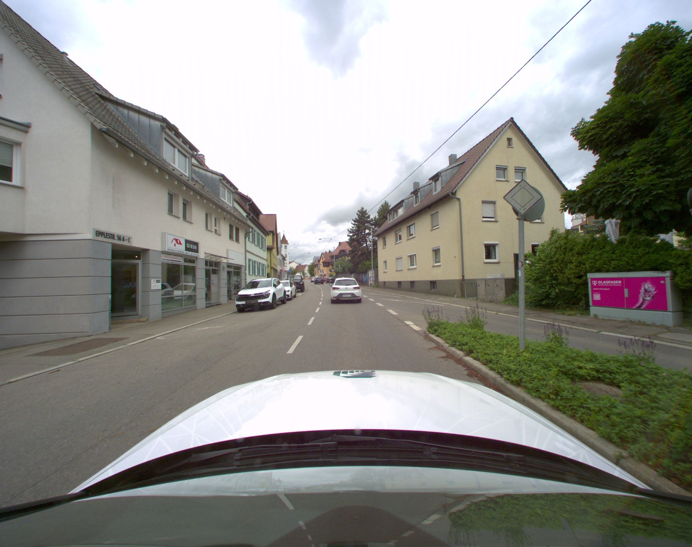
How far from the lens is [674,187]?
733 centimetres

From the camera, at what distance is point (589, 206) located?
9.59m

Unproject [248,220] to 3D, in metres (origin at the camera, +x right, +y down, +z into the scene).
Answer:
(-9.04, -4.46, 22.82)

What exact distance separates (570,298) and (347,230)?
111 ft

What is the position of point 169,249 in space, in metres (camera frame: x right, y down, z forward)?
(-7.95, -0.96, 11.39)

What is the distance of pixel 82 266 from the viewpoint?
7848 millimetres

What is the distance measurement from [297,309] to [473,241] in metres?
12.5

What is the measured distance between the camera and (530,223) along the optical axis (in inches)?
727

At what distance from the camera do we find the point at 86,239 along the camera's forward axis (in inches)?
310

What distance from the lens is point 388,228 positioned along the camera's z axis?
28.8 metres

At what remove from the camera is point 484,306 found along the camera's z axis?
504 inches

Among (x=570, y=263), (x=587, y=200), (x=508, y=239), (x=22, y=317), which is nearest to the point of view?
(x=22, y=317)

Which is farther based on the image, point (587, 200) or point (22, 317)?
point (587, 200)

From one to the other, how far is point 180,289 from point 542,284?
17860 millimetres

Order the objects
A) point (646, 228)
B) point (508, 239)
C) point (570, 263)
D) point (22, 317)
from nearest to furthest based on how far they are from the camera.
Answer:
point (22, 317) < point (646, 228) < point (570, 263) < point (508, 239)

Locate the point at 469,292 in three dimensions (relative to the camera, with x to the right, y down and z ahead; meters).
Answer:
(7.70, 1.29, 16.83)

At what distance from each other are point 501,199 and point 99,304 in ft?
36.8

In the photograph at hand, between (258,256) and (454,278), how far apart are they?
62.4 feet

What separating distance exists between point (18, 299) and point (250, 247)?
16.1m

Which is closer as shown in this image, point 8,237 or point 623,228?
point 8,237

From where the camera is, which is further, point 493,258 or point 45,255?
point 493,258

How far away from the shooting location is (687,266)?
691 centimetres

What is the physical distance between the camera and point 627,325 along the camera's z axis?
751cm
